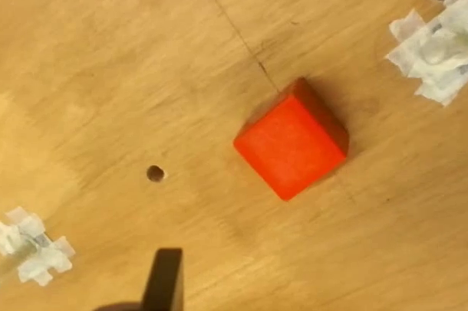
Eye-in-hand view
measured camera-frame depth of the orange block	10 inches.
